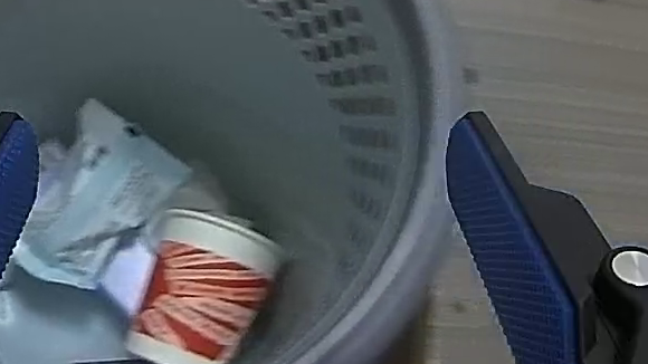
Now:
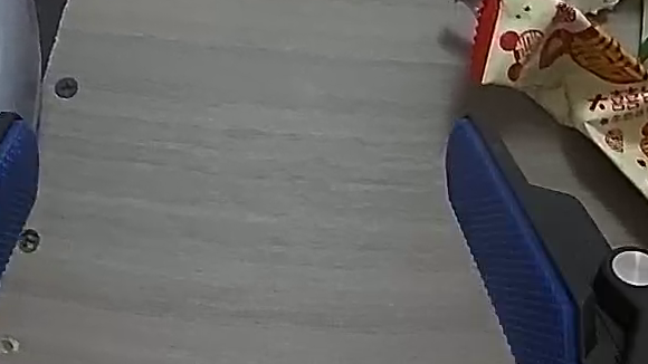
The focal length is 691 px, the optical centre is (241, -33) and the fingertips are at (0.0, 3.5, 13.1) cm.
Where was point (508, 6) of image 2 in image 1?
out of view
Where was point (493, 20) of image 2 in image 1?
out of view
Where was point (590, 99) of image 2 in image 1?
out of view
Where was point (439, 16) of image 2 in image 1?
out of view
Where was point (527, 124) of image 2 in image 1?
out of view
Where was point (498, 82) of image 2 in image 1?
out of view
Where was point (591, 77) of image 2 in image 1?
out of view
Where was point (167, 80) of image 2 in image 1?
[538, 69]
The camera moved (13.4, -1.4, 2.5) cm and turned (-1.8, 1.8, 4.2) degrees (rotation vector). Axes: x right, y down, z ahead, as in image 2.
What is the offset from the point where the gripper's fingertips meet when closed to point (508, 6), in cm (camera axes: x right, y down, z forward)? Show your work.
Same point in image 1: out of view, so can't triangulate
Depth by eye ≈ 19.4 cm
Right of the camera ≈ 7.9 cm
Down from the camera ≈ 1.2 cm
From the fingertips = (right, down, depth) - fingertips = (7.9, 1.2, 19.4) - (0.0, 3.5, 13.1) = (7.9, -2.3, 6.3) cm
Would the fingertips close on that exact spot? no
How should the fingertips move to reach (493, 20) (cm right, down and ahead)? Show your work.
Same point in image 1: out of view, so can't triangulate
Depth by eye ≈ 19.6 cm
Right of the camera ≈ 7.5 cm
Down from the camera ≈ 1.6 cm
From the fingertips = (right, down, depth) - fingertips = (7.5, 1.6, 19.6) - (0.0, 3.5, 13.1) = (7.5, -1.9, 6.5) cm
Would the fingertips close on that exact spot? no
